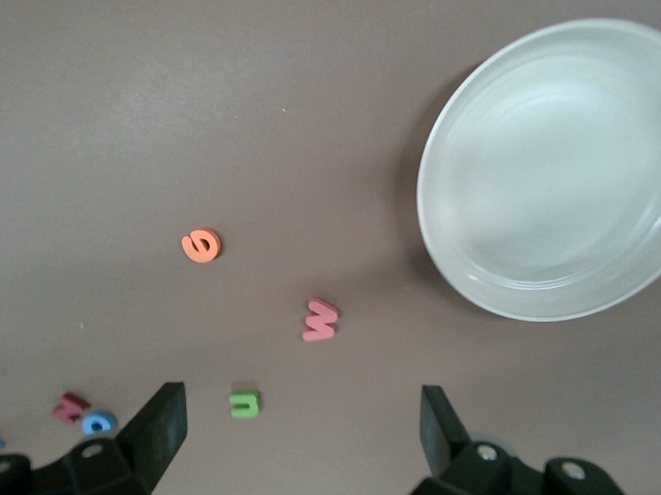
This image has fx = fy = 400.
<question>In this photo, does the beige plate seen at x=548, y=175 lie less than 68 cm from the point the shot was taken from? Reply YES or NO.</question>
<answer>YES</answer>
<question>Is the spot at x=501, y=399 or the spot at x=504, y=213 the nearer one?</question>
<answer>the spot at x=504, y=213</answer>
<question>distance camera the spot at x=528, y=252</question>
<answer>~30.0 cm</answer>
<question>Estimate the camera's range to the spot at x=167, y=454.</question>
<answer>~13.2 cm</answer>
<question>Which has the larger distance to the camera, the spot at x=142, y=32 or the spot at x=357, y=409?</question>
<answer>the spot at x=357, y=409</answer>
<question>At what distance from the camera does the spot at x=257, y=176 appear?</question>
<answer>~28.9 cm</answer>
